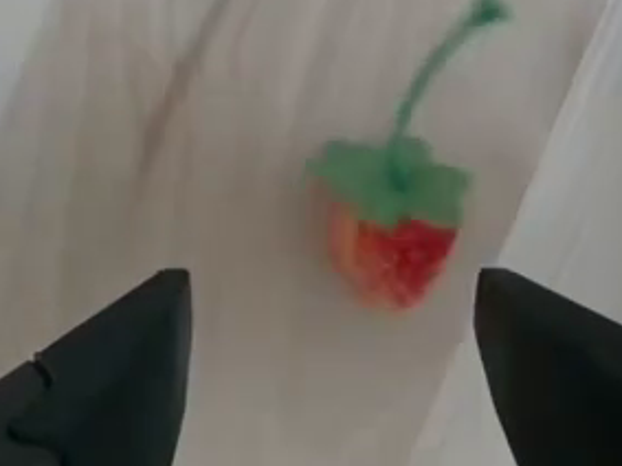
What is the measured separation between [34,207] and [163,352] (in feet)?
0.146

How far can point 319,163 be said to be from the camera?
0.420 feet

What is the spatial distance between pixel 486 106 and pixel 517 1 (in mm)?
21

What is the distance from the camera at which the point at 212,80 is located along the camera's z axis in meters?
0.121

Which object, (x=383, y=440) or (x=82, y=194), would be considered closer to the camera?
(x=82, y=194)

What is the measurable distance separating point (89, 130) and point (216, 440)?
5.9cm

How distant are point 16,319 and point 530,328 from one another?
0.081 m

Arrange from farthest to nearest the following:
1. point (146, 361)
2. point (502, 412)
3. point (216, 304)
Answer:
point (216, 304) > point (502, 412) > point (146, 361)

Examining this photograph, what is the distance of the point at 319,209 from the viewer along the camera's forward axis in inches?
5.09

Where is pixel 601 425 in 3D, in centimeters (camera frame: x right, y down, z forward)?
(3.0, 2.0, 7.8)

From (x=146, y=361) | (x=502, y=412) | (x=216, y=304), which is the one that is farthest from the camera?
(x=216, y=304)

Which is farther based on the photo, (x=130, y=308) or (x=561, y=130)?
(x=561, y=130)

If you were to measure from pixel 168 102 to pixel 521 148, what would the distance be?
0.224 ft

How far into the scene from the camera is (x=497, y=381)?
10.2cm

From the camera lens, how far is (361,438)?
13.7 cm

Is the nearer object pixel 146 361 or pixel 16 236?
pixel 146 361

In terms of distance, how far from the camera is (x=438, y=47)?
0.132 m

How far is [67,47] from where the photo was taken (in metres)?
0.114

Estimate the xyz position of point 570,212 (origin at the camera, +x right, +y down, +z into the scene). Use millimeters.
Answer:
(51, -4, 143)

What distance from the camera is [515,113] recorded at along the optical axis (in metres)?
0.137

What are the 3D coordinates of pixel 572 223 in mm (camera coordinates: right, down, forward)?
(52, -2, 144)

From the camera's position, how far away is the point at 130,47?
0.383ft

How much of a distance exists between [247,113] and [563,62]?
6.4 centimetres
